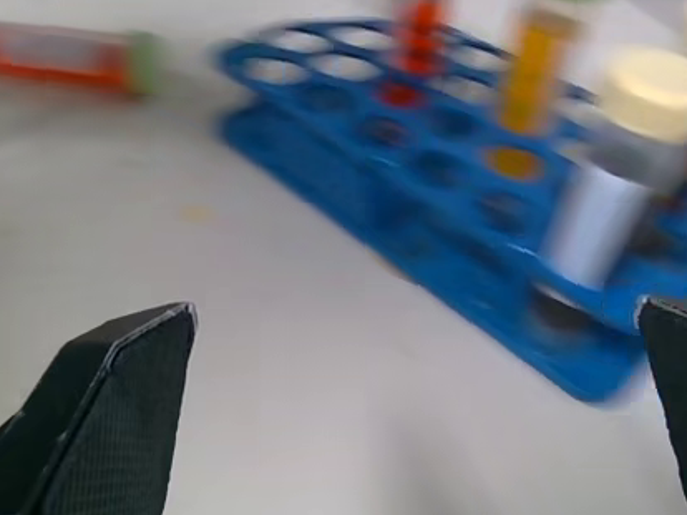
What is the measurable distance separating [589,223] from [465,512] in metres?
0.102

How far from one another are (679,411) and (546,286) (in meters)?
0.148

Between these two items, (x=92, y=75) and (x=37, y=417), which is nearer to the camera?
(x=37, y=417)

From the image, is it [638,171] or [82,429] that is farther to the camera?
[638,171]

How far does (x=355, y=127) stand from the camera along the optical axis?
12.25 inches

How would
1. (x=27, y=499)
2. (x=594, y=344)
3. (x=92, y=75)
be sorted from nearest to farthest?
(x=27, y=499) < (x=594, y=344) < (x=92, y=75)

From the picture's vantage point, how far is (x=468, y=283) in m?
0.276

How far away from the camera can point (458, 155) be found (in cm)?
29.9

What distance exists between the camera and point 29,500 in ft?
0.187

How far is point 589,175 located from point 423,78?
0.146 m

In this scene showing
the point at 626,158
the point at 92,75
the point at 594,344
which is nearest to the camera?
the point at 626,158

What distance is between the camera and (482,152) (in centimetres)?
30.1

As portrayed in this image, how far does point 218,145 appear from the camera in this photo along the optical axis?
35.7cm

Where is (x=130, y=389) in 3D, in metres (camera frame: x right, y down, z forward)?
(-0.024, 0.015, 0.075)

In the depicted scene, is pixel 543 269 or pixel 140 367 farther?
pixel 543 269

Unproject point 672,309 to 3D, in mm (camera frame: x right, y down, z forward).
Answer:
(47, 7, 92)

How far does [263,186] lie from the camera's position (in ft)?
1.097

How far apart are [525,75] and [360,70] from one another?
0.129 metres

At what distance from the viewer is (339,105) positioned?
1.081ft

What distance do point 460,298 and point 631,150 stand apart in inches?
3.89

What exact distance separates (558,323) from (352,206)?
10.5 centimetres

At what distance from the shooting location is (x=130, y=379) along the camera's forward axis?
0.075 meters

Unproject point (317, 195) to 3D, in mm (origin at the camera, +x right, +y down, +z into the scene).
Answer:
(-12, -30, 316)
